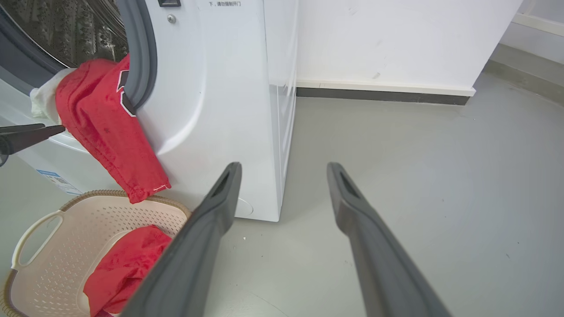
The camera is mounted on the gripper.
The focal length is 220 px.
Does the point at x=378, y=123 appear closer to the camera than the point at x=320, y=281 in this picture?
No.

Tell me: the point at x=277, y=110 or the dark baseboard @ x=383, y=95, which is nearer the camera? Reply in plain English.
The point at x=277, y=110 is in front.

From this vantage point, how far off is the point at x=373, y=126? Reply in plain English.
The depth is 79.4 cm.

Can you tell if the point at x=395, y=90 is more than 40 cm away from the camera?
Yes.

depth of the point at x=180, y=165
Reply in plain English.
39.8 cm.

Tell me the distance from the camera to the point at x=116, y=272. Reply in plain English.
Depth: 41.0 cm.

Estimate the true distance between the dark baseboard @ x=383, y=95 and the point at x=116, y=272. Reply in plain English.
I get 99.0 cm.

